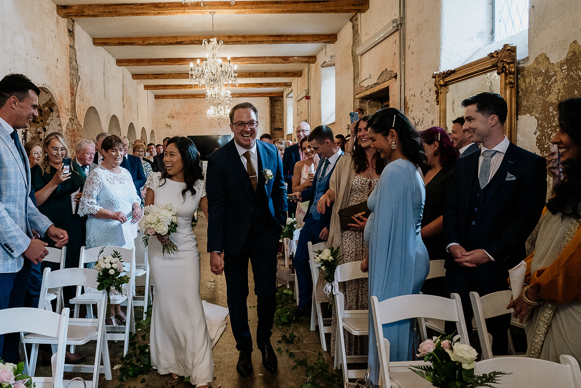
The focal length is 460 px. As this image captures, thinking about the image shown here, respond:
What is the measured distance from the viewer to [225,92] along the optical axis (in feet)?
35.4

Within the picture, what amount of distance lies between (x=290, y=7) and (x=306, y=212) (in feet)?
15.6

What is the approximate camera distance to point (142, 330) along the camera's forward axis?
434 cm

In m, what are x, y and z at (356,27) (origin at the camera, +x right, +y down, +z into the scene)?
(1.24, -3.26, 9.32)

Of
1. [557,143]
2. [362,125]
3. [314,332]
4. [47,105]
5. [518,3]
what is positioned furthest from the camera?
[47,105]

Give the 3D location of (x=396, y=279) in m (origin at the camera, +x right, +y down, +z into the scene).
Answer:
(0.60, 0.50, 2.81)

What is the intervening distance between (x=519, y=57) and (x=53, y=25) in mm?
7119

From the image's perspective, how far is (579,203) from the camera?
2.17 metres

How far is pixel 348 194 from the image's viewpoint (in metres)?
3.85

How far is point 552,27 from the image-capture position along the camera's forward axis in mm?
4043

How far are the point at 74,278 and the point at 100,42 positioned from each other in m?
8.56

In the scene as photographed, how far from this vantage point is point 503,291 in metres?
2.68

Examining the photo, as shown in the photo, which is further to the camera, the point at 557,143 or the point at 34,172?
the point at 34,172

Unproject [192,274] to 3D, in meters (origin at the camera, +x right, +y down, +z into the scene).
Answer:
(-0.69, 0.56, 3.20)

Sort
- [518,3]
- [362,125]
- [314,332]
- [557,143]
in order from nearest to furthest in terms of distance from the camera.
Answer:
[557,143]
[362,125]
[314,332]
[518,3]

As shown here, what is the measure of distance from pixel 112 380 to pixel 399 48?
6.00m

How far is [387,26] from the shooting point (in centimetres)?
747

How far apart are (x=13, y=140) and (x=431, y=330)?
3.03m

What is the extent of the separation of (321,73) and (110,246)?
32.0ft

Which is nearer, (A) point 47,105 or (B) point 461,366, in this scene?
(B) point 461,366

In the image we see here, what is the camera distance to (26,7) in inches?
255

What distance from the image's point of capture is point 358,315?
3.32 meters

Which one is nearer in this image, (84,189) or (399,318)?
(399,318)
